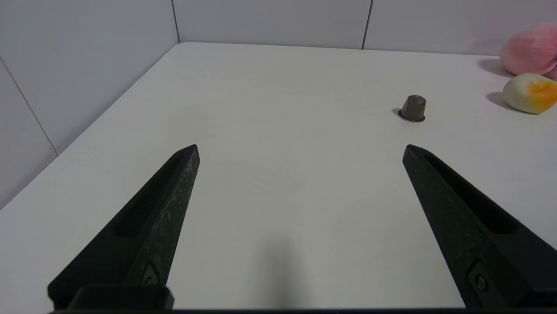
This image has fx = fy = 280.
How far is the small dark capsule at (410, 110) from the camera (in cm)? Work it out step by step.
Actual size ~ 3.7 cm
Edges: (410, 122), (412, 94)
Apparent size = sqrt((412 - 410)**2 + (122 - 94)**2) = 28 px
Depth = focal length * actual size / apparent size = 280 * 3.7 / 28 = 37.0 cm
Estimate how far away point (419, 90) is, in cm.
45.4
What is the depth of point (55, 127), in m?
0.34
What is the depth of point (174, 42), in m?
0.60
